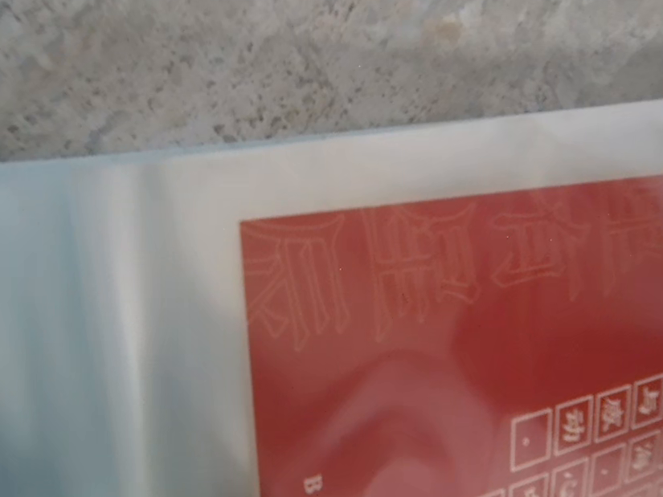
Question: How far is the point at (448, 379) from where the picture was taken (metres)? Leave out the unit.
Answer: 0.121

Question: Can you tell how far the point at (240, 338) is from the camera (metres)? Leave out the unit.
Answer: 0.096

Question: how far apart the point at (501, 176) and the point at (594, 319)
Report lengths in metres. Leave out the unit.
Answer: 0.045

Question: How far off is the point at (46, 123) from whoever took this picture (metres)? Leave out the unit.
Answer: 0.092

